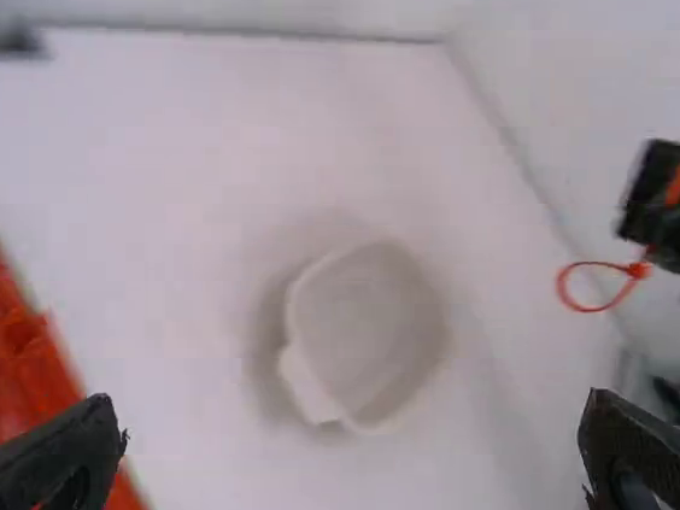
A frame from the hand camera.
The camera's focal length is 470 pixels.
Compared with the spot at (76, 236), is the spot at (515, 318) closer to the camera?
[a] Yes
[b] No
[b]
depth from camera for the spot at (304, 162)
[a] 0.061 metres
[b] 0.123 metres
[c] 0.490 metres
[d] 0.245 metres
[c]
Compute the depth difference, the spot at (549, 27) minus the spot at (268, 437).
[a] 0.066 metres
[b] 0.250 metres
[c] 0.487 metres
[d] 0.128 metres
[c]
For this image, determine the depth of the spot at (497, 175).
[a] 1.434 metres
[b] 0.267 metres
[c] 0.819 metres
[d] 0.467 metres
[c]
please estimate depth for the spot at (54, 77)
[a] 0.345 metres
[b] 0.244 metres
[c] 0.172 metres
[a]
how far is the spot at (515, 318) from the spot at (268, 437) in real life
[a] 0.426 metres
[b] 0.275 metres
[a]
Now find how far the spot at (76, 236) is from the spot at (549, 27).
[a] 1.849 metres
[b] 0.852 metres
[b]
